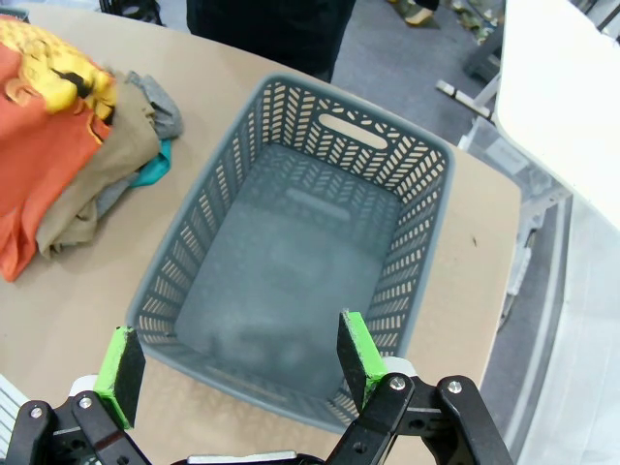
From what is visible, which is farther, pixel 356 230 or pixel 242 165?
pixel 356 230

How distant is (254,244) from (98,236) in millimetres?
197

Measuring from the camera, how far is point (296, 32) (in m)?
0.53

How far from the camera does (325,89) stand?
340 mm

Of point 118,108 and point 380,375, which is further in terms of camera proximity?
point 118,108

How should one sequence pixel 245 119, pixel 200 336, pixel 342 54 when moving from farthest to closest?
1. pixel 342 54
2. pixel 200 336
3. pixel 245 119

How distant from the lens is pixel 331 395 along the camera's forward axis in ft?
1.19

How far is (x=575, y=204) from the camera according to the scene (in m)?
1.53

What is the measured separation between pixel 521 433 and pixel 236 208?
1.55 m

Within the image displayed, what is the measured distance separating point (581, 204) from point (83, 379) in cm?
207.6

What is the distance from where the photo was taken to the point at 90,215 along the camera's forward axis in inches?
13.58

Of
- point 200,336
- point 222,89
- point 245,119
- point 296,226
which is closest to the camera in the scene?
point 245,119

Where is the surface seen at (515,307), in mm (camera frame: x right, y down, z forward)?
(925, 303, 1380)

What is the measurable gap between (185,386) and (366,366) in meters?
0.32

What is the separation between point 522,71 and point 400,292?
2.115 ft

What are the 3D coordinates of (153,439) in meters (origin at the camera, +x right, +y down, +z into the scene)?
(-0.176, 0.224, 0.324)

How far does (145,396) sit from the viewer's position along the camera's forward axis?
33.7 cm

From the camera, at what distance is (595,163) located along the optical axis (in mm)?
580

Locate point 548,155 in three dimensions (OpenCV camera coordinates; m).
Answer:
(0.456, -0.162, 0.551)

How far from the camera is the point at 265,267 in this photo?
15.57 inches

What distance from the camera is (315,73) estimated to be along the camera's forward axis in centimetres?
64.9

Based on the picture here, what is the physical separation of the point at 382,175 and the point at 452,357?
24.5cm

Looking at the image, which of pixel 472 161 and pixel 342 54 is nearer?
pixel 472 161
